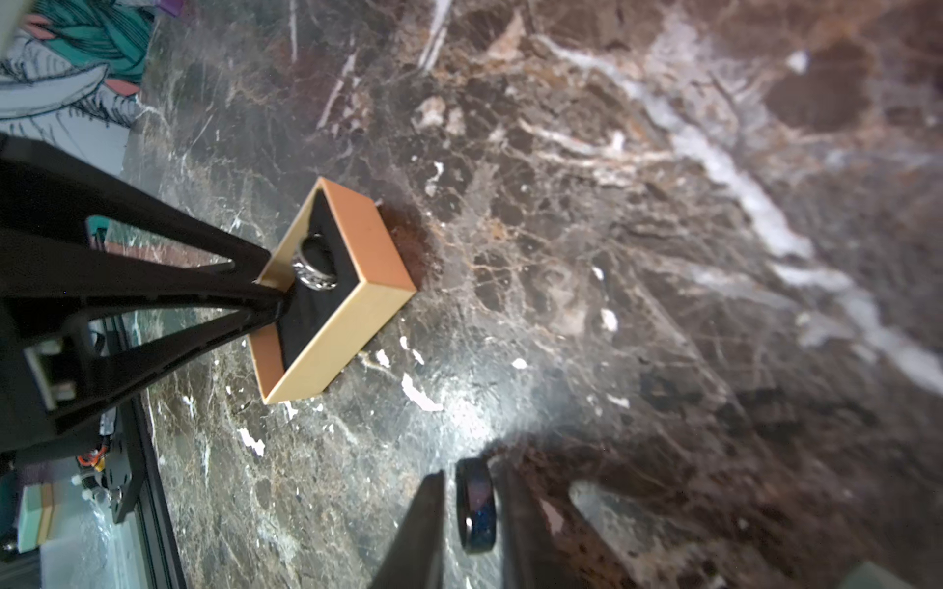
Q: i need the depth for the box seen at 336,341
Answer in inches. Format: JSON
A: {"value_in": 4.9}
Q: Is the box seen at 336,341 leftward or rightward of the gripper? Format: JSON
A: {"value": "left"}
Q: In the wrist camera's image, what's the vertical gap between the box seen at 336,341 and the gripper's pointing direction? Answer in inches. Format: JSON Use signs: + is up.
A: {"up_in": 0.8}
